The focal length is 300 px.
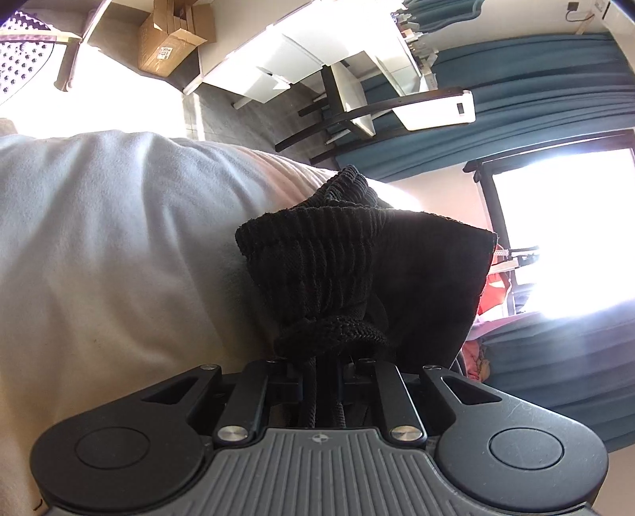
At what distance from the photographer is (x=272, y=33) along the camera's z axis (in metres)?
0.73

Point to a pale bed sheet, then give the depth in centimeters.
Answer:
[111, 246], 10.8 centimeters

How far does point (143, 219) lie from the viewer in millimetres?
129

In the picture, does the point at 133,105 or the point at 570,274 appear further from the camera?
the point at 570,274

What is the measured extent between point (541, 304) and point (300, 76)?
5.974 ft

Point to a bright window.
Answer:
[564,222]

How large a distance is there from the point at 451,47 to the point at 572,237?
1494mm

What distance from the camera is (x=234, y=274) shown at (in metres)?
0.17

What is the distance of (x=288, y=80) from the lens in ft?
3.37

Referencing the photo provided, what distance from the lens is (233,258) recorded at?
0.566ft

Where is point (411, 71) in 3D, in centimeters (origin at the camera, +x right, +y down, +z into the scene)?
(43.1, -97.5, 111.0)

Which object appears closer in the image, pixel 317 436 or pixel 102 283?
pixel 317 436

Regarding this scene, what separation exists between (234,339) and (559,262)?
6.987 feet

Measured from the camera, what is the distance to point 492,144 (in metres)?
1.44

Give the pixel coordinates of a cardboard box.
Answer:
[171, 40]

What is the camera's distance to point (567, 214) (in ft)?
4.64

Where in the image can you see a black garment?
(357, 278)

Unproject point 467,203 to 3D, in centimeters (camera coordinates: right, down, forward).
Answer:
(91.6, -45.6, 164.6)

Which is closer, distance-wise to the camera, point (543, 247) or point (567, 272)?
point (543, 247)

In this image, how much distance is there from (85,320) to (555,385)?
7.388ft

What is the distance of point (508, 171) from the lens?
62.23 inches
